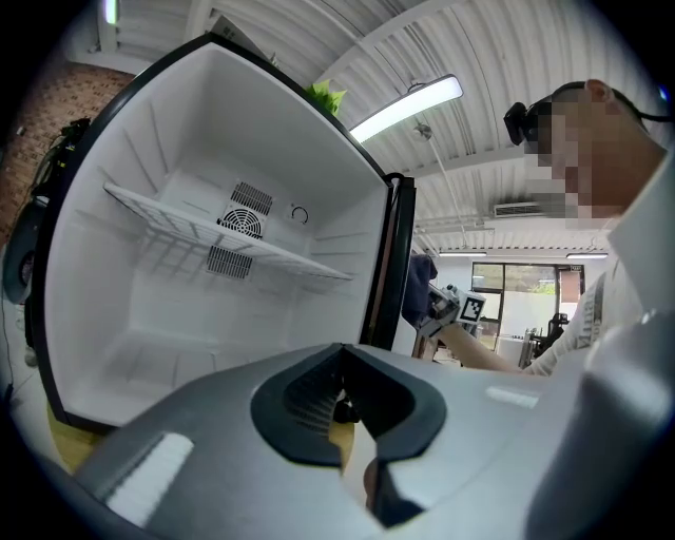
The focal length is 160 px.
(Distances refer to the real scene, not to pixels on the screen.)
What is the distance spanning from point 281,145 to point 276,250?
197mm

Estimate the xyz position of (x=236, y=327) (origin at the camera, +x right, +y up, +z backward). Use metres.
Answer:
(-0.219, -0.133, -0.298)

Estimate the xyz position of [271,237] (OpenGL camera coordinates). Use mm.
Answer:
(-154, 64, -349)

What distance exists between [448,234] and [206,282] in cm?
438.8

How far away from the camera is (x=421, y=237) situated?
150.11 inches

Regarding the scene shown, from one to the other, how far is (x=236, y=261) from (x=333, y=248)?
20.9 cm

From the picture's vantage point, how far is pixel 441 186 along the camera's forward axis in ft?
7.327

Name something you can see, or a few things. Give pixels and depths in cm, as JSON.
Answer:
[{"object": "cloth", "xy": [419, 287], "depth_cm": 30.1}]

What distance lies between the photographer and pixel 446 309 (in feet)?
0.974

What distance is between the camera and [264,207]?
330 millimetres

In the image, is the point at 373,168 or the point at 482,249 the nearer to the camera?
the point at 373,168

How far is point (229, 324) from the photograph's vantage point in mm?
287

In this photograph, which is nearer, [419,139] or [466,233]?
[419,139]

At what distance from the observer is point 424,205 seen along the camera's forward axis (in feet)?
9.400

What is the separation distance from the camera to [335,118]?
0.638 feet

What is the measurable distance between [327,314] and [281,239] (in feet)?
0.666

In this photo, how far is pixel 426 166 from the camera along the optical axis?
6.437 ft

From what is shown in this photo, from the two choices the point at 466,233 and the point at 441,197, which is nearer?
the point at 441,197
